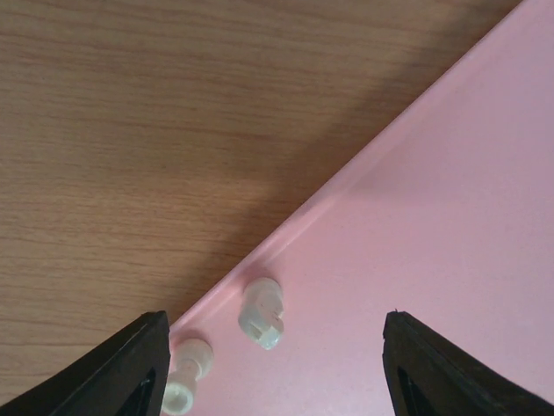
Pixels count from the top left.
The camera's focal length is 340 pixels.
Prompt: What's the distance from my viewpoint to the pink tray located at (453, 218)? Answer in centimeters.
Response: 15

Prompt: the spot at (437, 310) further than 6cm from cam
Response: yes

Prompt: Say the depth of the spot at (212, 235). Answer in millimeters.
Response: 149

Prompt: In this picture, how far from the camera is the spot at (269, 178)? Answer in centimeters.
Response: 15

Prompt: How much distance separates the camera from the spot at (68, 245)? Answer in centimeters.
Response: 15

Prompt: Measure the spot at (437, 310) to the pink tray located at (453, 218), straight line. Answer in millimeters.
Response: 41

